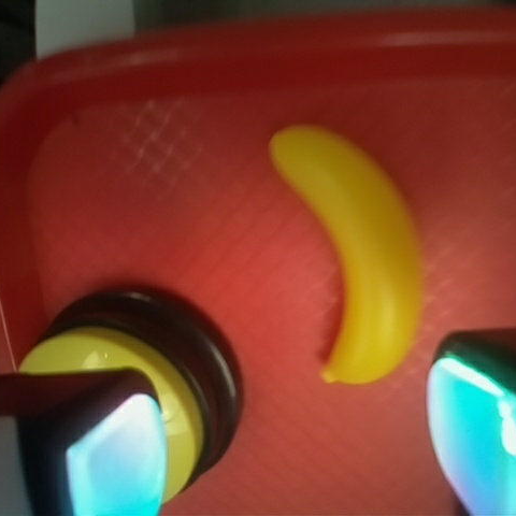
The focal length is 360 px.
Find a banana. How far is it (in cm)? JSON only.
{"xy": [342, 185], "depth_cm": 11.2}
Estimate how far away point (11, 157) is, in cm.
12.8
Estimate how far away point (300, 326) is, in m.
0.138
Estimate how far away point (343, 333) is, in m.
0.124
